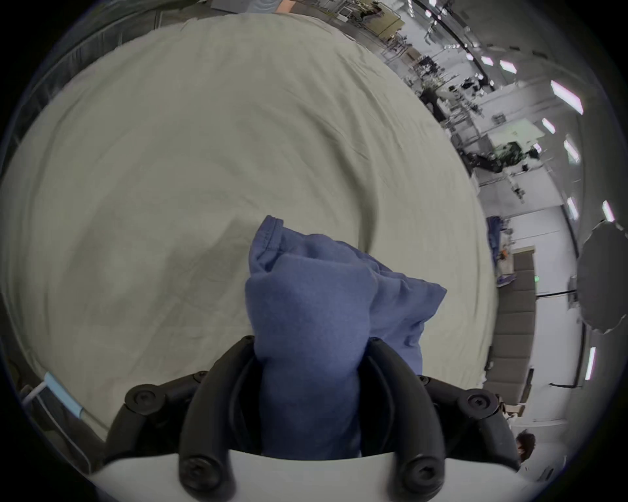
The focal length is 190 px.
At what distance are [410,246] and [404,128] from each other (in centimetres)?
30.3

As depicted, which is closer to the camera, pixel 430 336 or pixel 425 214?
pixel 430 336

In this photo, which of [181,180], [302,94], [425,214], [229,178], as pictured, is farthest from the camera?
[425,214]

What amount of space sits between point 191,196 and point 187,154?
4.1 centimetres

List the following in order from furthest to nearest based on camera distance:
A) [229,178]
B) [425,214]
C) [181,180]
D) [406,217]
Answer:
[425,214], [406,217], [229,178], [181,180]

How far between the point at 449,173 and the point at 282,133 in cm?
58.3

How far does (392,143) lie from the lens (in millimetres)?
284

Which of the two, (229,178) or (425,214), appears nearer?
(229,178)

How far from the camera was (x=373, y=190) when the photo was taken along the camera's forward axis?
21.6 cm

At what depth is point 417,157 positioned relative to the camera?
0.333m

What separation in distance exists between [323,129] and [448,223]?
358 mm

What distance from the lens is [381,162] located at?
0.246m

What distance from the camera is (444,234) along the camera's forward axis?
0.338 metres

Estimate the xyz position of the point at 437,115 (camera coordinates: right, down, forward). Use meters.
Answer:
(2.426, -2.680, 2.448)

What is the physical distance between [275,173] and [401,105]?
1.645ft

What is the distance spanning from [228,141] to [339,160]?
126 mm

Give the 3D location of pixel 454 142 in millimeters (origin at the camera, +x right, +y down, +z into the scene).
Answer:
(2596, -2031, 2377)

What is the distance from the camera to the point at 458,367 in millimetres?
354

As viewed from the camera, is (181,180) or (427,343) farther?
(427,343)

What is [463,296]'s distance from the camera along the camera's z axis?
1.230 ft

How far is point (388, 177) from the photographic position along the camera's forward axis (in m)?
0.246

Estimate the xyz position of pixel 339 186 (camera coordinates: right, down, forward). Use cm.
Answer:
(2.8, -7.3, 19.9)

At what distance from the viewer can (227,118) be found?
137 mm
